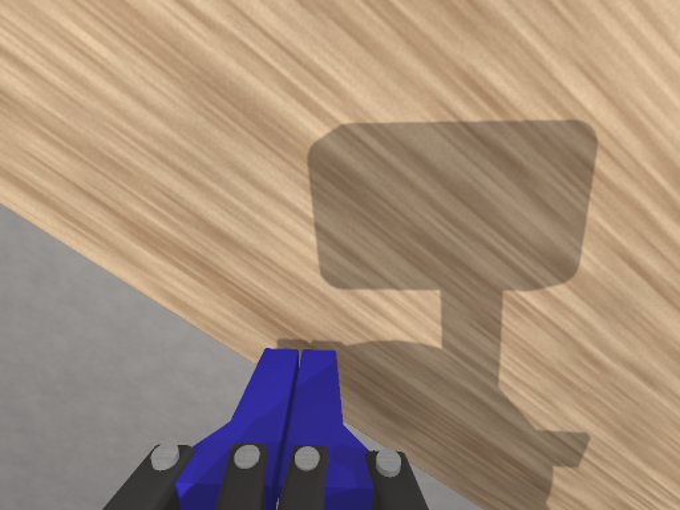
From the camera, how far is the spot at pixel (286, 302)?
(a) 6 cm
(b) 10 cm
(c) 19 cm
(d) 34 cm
(b) 10 cm
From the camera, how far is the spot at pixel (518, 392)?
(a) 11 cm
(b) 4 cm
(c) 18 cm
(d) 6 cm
(a) 11 cm
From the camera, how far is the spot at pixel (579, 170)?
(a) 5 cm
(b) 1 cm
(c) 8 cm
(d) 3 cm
(c) 8 cm
